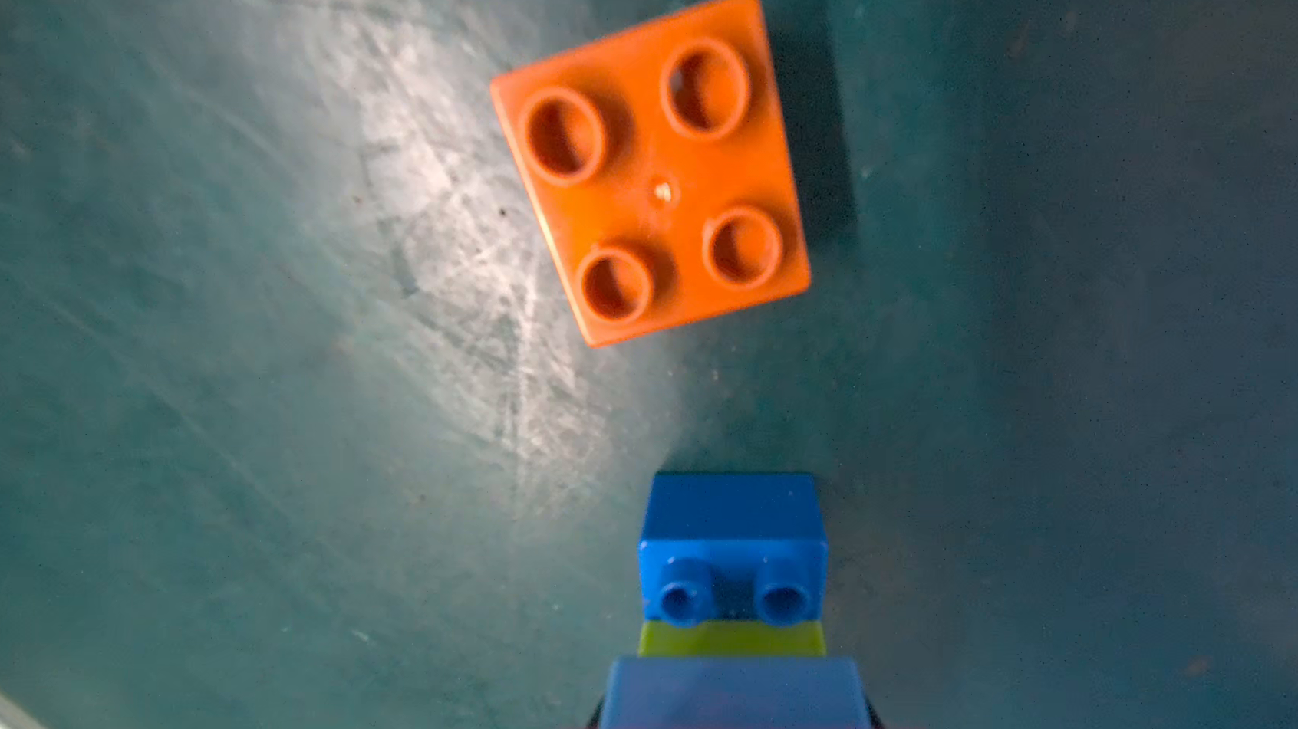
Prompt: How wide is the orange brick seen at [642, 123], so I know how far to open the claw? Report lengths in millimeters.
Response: 33 millimeters

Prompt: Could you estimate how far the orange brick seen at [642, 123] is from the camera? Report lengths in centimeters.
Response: 6 centimeters

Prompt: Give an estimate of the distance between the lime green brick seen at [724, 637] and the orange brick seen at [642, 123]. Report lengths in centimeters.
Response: 7 centimeters

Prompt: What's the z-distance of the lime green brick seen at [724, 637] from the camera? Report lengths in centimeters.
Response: 9 centimeters

